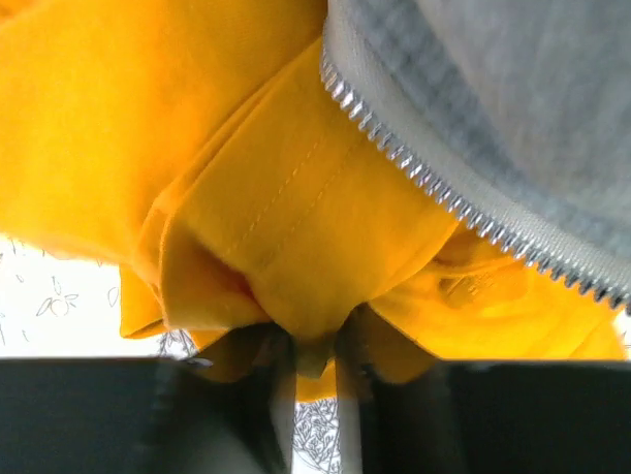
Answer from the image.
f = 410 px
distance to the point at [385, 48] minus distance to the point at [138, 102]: -20 mm
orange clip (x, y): no orange clip in view
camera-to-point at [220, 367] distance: 69 mm
